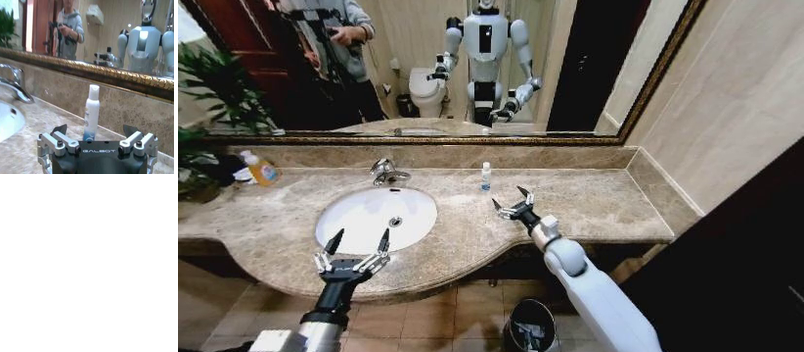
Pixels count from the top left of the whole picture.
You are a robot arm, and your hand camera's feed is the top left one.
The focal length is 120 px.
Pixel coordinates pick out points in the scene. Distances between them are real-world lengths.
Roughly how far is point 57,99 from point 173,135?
46.5 cm

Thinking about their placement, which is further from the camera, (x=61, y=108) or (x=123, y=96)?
(x=61, y=108)

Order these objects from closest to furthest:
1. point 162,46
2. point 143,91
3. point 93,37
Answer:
point 143,91, point 162,46, point 93,37

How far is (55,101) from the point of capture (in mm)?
580

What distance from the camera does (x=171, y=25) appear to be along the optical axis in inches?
78.74

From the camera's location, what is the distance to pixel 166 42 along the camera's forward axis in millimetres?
1016

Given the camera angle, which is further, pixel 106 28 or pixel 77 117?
pixel 106 28

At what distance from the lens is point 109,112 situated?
0.449 m

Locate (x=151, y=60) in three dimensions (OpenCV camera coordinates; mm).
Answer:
(595, -186, 1093)

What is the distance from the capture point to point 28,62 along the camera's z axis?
66.5 centimetres

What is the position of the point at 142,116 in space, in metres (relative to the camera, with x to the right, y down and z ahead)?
(0.185, 0.074, 0.393)

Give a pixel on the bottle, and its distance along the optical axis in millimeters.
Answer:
(91, 112), 316 millimeters

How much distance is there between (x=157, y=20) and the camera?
7.690 feet

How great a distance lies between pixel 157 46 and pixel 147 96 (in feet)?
2.822

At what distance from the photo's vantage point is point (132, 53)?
44.45 inches

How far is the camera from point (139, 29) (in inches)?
43.70

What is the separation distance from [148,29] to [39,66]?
98.5 cm

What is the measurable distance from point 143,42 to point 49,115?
984mm
